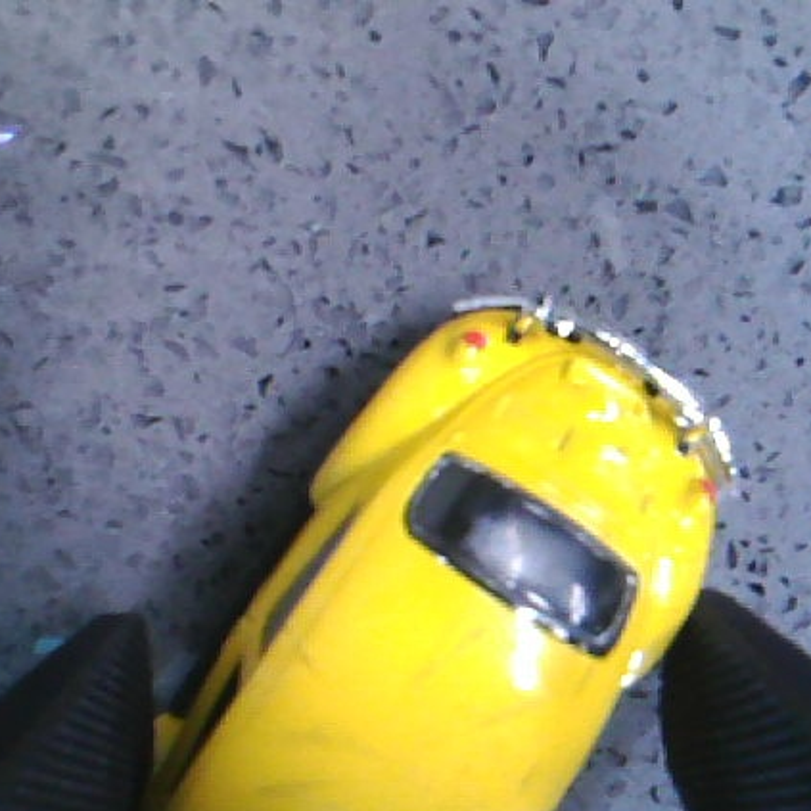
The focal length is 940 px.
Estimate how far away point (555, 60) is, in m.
0.120
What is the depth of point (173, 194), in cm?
12.7
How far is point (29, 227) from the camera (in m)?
0.130
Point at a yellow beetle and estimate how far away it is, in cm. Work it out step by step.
Location: (495, 564)
Edge pixels: (276, 569), (579, 764)
Apparent span = √((579 − 276)² + (764 − 569)²) = 360 px
Actual span ≈ 4.0 cm
Distance from the camera = focal length × actual span ÷ apparent span = 940 × 4.0 ÷ 360 = 10.4 cm
